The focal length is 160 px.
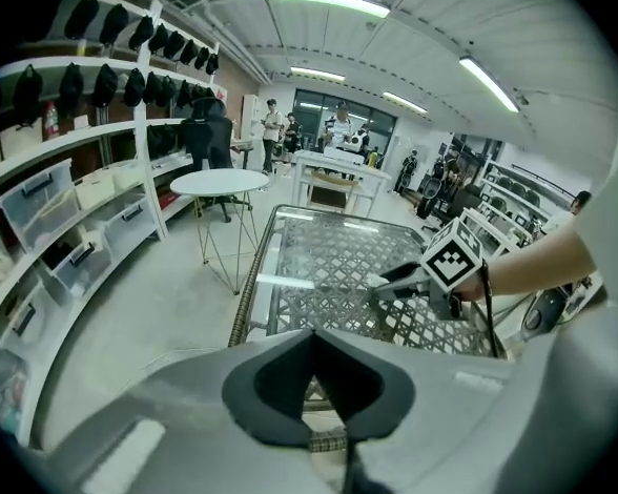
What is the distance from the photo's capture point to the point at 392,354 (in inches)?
2.58

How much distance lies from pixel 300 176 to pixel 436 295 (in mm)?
1223

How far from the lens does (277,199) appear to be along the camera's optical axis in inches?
89.42

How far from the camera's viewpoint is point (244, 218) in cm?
168.7

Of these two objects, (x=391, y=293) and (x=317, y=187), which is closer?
(x=391, y=293)

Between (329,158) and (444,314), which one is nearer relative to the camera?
(444,314)

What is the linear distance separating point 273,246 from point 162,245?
1.398 m

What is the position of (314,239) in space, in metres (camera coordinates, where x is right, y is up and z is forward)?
(0.017, 0.023, 0.456)

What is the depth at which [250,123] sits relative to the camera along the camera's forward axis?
10.330 ft

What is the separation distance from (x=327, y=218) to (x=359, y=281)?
28.6 centimetres

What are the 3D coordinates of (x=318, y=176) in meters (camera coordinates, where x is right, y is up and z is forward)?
(0.078, 0.555, 1.178)

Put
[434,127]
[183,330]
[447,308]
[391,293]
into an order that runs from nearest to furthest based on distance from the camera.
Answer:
[447,308]
[391,293]
[183,330]
[434,127]

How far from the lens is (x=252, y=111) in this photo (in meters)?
3.002

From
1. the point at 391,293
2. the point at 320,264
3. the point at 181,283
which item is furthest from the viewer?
the point at 181,283

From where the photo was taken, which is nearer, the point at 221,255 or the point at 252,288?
the point at 252,288

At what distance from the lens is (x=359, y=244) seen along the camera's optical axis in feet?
1.585

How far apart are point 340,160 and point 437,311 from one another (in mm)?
1314

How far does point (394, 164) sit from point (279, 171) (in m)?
3.434

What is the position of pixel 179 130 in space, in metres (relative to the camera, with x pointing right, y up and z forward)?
(-1.151, 1.046, 0.991)

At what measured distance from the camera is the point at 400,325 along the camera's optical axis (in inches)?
10.78

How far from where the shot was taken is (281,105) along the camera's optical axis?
11.558ft

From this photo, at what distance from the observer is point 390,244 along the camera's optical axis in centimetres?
52.2

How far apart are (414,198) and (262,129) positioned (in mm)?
4599
